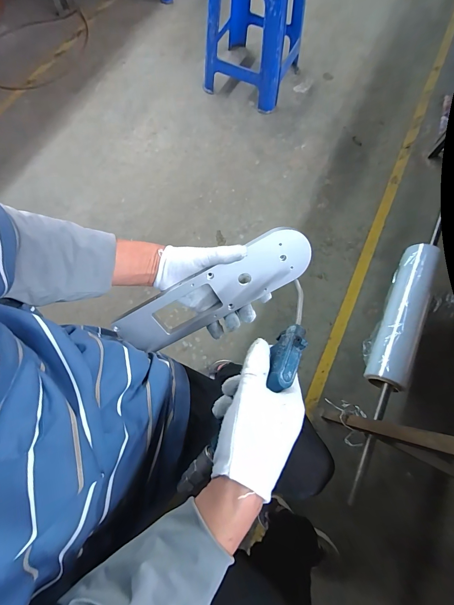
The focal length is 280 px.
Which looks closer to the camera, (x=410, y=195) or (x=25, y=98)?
(x=410, y=195)

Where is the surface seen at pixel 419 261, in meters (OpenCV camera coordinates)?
(0.547, -0.118, 0.805)

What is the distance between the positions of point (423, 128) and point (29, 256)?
1413 millimetres

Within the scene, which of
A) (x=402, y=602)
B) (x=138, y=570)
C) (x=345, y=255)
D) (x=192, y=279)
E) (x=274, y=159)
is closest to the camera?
(x=138, y=570)

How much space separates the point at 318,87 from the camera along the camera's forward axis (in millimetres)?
1196

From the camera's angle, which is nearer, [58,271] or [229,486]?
[229,486]

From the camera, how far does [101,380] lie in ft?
1.102

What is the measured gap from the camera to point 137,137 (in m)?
1.191

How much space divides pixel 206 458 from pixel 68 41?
1823mm

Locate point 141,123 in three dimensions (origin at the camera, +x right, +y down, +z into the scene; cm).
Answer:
(-36.3, -76.3, 120.9)

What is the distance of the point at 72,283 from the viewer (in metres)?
0.346

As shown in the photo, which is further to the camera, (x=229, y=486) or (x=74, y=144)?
(x=74, y=144)

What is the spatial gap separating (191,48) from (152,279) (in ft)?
4.722

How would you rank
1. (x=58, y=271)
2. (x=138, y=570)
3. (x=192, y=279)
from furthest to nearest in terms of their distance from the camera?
1. (x=192, y=279)
2. (x=58, y=271)
3. (x=138, y=570)

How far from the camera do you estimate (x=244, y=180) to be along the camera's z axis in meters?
1.117

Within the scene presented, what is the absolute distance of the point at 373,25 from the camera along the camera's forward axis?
1.167m

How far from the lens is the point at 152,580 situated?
20.4 cm

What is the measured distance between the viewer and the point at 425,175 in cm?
102.9

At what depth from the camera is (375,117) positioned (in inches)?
44.24

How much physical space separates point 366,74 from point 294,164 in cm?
49.3

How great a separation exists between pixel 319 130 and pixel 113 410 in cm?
126.4

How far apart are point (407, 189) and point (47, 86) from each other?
157.4 cm

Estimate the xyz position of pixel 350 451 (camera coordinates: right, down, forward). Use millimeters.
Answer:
(353, 428, 813)
